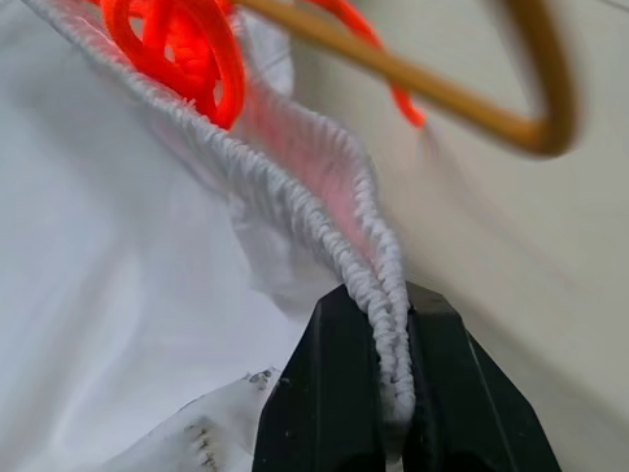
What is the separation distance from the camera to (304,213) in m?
0.085

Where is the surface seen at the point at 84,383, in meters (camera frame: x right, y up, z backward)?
(-0.072, -0.046, -0.160)

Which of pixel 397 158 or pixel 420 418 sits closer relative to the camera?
pixel 420 418

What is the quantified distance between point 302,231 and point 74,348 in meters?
0.118

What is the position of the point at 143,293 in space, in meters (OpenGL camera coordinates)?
(-0.057, -0.019, -0.172)

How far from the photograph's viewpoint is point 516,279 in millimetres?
167

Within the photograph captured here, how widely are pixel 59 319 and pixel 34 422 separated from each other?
1.35 inches

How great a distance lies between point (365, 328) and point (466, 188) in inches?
5.21

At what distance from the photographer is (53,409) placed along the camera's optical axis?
0.157 metres

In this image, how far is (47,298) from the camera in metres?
0.180

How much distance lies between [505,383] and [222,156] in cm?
6.4

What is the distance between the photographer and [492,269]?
0.559 feet

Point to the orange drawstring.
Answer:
(180,33)

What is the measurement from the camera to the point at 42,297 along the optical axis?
0.593 feet

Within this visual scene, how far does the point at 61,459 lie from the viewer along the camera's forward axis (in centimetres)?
14.4

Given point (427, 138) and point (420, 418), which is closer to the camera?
point (420, 418)

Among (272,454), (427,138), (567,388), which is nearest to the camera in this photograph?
(272,454)

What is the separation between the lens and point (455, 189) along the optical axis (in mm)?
189
